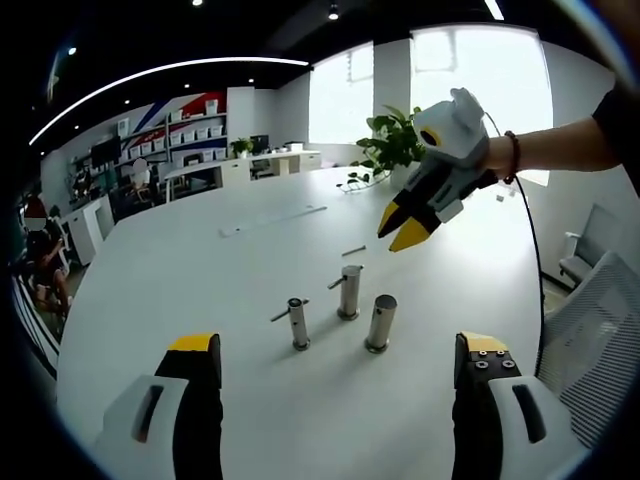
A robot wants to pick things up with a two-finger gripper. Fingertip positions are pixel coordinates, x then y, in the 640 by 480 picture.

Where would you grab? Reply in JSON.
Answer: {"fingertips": [[255, 334], [329, 316]]}

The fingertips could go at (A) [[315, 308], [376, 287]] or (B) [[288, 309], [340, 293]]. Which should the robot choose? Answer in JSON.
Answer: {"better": "A", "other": "finger_hits_object"}

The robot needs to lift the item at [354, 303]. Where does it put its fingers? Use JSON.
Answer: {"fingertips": [[332, 280], [364, 308]]}

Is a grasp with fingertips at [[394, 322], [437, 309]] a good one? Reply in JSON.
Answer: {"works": false, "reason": "finger_hits_object"}

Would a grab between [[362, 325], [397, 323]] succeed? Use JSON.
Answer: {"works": true}

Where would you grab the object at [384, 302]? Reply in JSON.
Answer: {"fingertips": [[360, 319], [402, 328]]}

